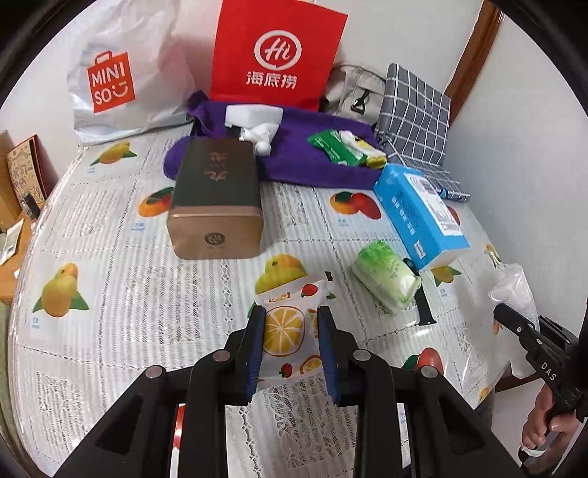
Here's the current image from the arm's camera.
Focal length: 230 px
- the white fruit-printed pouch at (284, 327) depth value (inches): 4.4
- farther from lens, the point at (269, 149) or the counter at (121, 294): point at (269, 149)
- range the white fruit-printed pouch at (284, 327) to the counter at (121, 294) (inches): 6.4
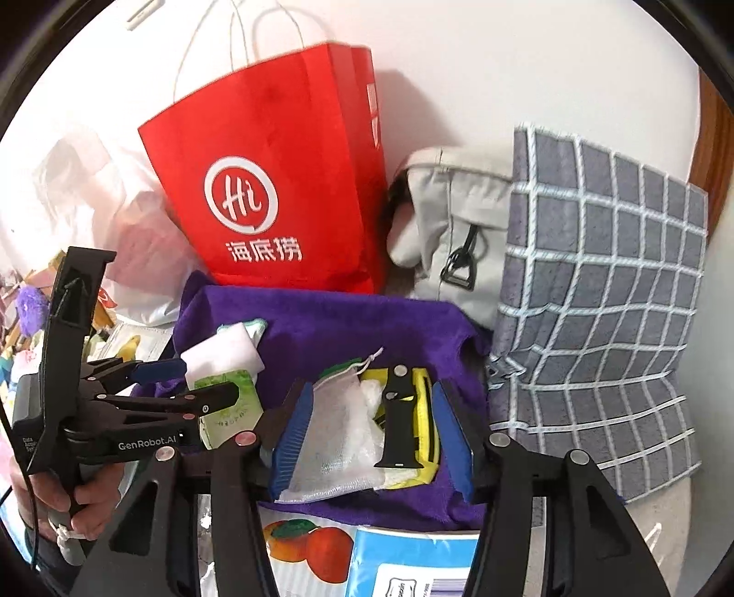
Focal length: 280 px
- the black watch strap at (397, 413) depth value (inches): 8.0
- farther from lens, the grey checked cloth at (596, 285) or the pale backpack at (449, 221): pale backpack
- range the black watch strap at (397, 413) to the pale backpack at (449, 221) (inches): 6.6
